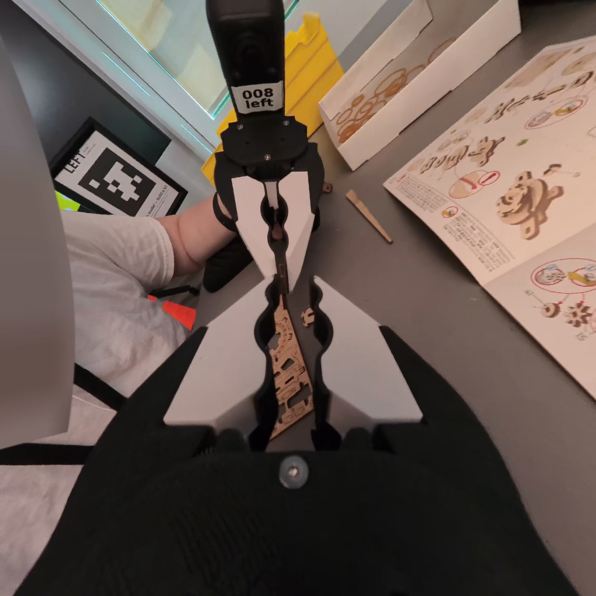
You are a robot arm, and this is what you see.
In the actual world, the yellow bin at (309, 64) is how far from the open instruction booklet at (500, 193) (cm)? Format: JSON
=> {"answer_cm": 36.8}
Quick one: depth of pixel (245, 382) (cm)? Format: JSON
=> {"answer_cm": 7.3}
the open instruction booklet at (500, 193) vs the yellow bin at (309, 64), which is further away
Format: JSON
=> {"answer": "yellow bin"}
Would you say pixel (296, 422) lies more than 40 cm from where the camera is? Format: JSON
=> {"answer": false}
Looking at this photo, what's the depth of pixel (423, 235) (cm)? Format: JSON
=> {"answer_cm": 18.6}
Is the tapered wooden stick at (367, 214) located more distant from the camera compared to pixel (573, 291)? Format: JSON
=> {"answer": true}
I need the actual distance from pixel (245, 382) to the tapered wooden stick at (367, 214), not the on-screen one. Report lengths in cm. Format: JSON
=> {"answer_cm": 20.7}
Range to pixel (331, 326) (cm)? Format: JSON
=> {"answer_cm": 9.5}
